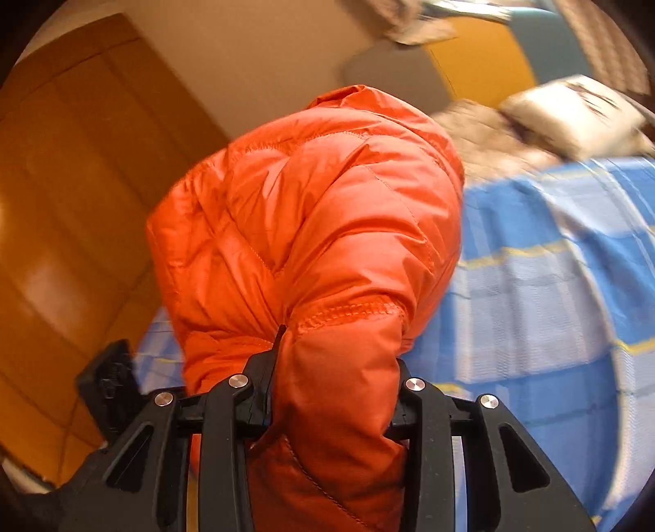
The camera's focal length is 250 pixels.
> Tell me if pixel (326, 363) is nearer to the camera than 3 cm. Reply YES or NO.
NO.
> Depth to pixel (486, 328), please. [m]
0.214 m.
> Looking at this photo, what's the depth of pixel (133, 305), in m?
0.858 m.
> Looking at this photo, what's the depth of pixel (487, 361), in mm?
193 mm.
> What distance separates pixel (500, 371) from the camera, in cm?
17.9 cm.
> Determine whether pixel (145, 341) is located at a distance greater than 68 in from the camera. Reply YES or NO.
NO.
